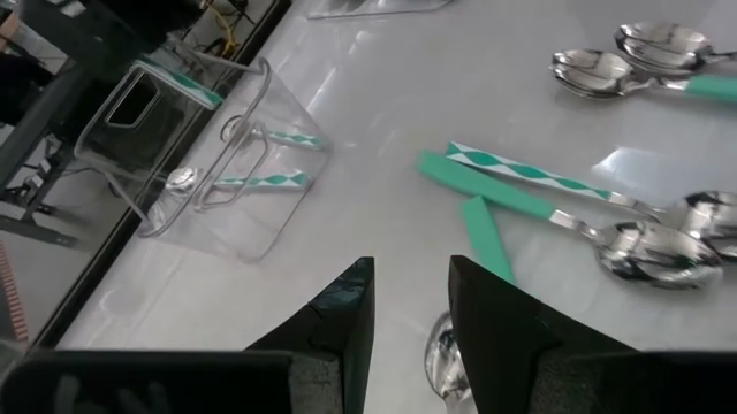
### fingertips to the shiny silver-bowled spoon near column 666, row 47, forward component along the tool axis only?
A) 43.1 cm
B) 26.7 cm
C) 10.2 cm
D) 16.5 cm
D

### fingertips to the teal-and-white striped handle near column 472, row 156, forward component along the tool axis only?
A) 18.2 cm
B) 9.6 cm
A

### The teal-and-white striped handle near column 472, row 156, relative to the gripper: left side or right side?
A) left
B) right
B

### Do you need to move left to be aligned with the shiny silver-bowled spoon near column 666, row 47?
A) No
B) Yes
A

